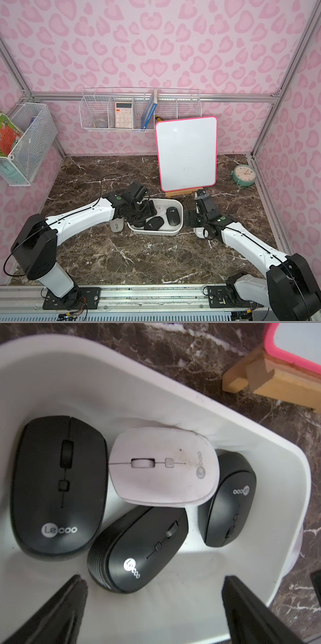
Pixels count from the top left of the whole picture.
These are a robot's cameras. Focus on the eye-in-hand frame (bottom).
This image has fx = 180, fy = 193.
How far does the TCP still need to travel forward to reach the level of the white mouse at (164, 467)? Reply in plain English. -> The remaining forward travel before the fingers are even with the white mouse at (164, 467) is 6.2cm.
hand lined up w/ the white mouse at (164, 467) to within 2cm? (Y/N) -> N.
